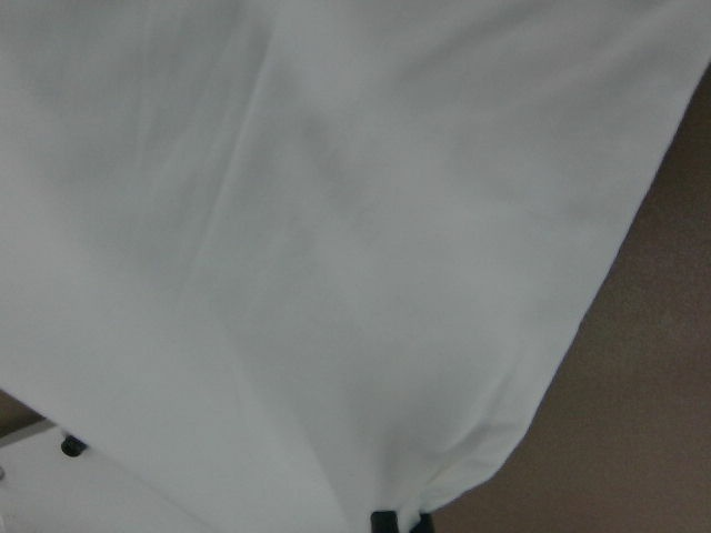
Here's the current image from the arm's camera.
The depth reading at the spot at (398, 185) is 18.8 centimeters.
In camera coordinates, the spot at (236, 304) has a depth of 20.4 centimeters.
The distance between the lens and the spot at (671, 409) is 20.9 centimeters.
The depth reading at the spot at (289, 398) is 20.8 centimeters.
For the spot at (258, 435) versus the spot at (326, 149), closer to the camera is the spot at (326, 149).
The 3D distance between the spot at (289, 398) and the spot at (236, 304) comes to 4.4 centimeters.
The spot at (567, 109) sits 17.6 centimeters from the camera.
